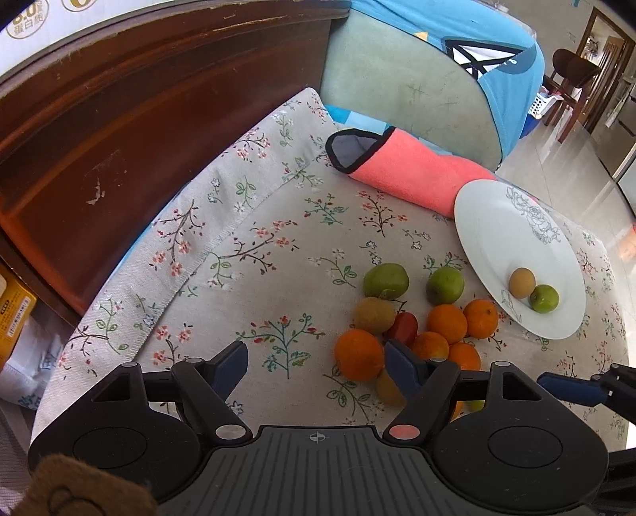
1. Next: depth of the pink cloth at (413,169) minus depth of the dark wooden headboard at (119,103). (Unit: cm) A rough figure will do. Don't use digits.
Sixteen centimetres
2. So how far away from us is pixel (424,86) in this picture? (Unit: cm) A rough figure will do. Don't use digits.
Thirty-five centimetres
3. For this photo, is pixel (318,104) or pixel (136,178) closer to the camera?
Pixel (136,178)
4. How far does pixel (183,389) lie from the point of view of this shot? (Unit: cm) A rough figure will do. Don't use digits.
Eight centimetres
